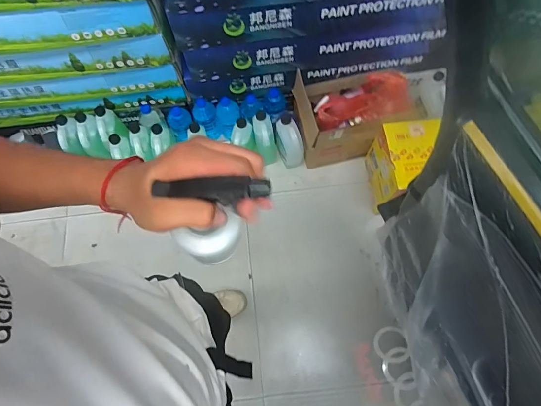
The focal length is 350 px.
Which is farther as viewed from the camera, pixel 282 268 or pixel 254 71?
pixel 282 268

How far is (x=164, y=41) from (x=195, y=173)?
1.065m

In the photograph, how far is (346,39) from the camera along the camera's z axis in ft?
4.105

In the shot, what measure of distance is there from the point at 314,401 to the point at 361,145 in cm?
99.6

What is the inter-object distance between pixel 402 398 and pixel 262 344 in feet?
1.742

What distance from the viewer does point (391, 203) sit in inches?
46.40

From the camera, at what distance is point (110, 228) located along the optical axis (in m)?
1.548

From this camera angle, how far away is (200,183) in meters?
0.272

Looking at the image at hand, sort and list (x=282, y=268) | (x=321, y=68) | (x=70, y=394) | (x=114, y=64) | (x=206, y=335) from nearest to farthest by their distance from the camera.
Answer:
1. (x=70, y=394)
2. (x=206, y=335)
3. (x=114, y=64)
4. (x=321, y=68)
5. (x=282, y=268)

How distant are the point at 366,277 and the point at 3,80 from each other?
155.8cm

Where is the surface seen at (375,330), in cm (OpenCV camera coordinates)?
(39.3, 47.8, 132.5)

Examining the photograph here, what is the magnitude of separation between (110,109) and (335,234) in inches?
42.97

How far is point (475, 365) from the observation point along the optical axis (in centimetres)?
66.6

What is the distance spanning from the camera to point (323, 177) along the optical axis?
1.528 metres

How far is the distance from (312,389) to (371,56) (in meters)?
1.265

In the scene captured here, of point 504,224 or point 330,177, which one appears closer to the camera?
point 504,224

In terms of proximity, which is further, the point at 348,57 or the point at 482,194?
the point at 348,57

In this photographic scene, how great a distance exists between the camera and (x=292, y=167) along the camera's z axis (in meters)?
1.544

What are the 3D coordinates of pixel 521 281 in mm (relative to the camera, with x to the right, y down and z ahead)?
(364, 113, 515)

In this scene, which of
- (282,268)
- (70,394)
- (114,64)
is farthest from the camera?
(282,268)

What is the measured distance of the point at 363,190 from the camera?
1495 millimetres

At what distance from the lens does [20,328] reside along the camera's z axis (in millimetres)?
207

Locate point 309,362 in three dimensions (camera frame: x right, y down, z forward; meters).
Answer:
(0.146, 0.603, 1.326)
